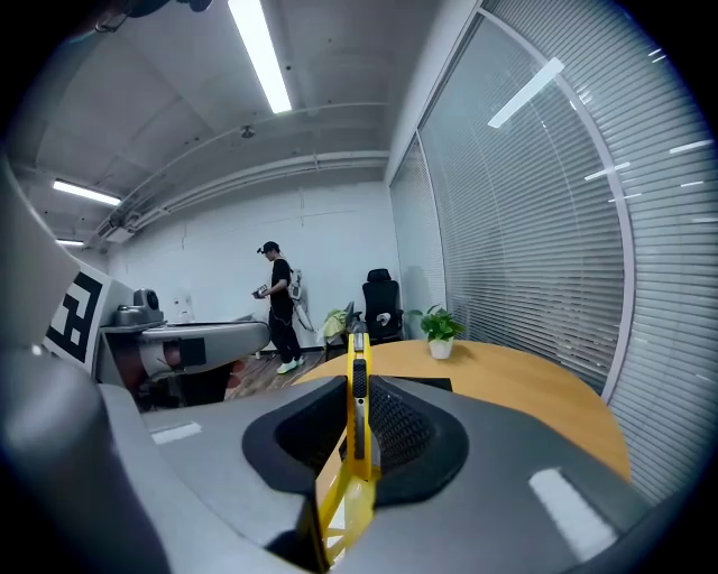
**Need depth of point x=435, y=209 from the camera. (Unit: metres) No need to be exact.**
1.17 m

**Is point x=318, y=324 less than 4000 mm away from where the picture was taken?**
Yes

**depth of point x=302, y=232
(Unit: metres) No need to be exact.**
2.43 m

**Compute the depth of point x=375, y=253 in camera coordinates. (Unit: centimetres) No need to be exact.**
249 cm

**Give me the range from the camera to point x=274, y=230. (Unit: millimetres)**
2399 mm

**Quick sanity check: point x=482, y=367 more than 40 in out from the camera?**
No

